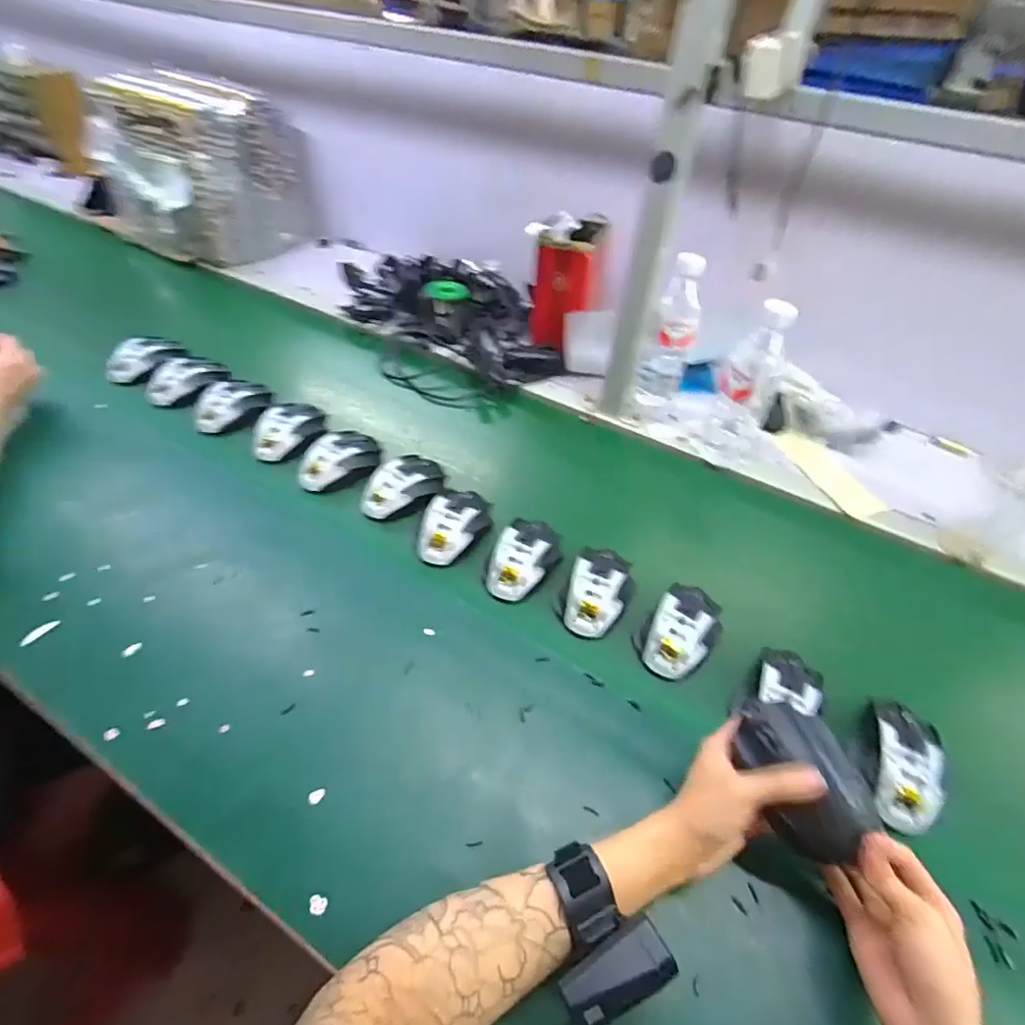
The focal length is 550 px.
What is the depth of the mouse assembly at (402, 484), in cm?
69.4
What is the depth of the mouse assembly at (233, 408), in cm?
79.0
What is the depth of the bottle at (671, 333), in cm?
81.3
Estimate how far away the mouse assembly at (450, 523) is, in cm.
65.3
